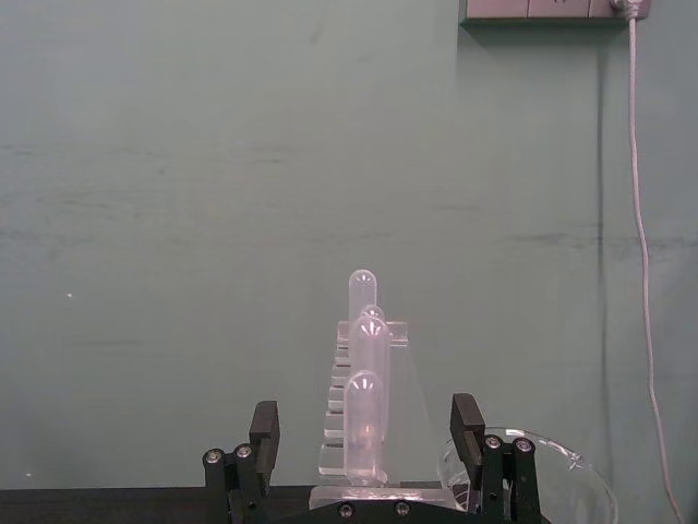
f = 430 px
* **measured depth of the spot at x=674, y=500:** 0.820 m
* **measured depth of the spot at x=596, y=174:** 0.668 m
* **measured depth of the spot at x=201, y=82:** 0.622 m
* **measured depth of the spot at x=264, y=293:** 0.708 m
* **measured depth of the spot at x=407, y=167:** 0.655 m
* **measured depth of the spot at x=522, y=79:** 0.633 m
